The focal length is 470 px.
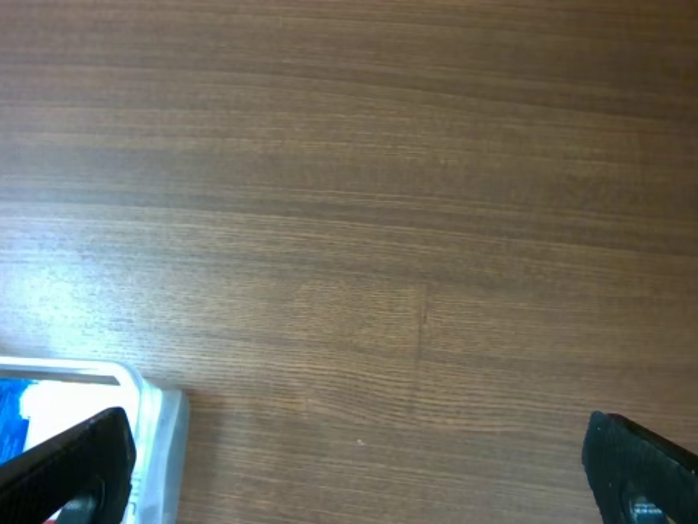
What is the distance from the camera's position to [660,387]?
0.317m

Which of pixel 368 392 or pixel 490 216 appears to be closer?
pixel 368 392

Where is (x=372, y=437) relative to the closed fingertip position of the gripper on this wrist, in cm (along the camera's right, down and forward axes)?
(1.2, 8.5, 22.7)

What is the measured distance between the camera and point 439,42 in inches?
16.32

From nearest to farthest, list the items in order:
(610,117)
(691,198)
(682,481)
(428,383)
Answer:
(682,481), (428,383), (691,198), (610,117)

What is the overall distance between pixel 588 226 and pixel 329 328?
8.40 inches

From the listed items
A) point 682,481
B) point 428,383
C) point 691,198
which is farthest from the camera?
point 691,198

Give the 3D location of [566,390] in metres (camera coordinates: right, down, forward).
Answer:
(0.152, 0.090, 0.321)

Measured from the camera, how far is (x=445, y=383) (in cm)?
32.8

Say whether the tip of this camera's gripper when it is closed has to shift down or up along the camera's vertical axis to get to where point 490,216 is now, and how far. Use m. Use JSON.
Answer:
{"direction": "up", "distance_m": 0.070}

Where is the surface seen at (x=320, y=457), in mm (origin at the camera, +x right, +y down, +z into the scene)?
(-19, 132, 320)

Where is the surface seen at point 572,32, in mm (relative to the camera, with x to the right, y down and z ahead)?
(199, -204, 408)

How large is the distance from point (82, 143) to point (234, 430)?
0.274 metres

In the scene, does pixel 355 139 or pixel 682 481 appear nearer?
pixel 682 481

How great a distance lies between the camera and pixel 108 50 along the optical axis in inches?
17.19

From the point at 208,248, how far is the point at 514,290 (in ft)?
0.771

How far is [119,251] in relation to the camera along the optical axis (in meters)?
0.377

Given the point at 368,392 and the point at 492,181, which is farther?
the point at 492,181

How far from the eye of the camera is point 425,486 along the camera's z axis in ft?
1.017

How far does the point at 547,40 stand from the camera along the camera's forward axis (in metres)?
0.408

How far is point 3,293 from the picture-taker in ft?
1.224

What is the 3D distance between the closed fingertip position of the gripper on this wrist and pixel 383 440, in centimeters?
24.3

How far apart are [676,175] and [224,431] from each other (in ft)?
1.301

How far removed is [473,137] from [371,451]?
0.839 ft

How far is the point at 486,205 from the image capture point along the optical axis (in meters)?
0.366

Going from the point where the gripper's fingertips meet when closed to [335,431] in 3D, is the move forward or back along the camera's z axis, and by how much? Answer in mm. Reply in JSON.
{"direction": "forward", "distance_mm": 230}

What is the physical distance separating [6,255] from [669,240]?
0.517 meters
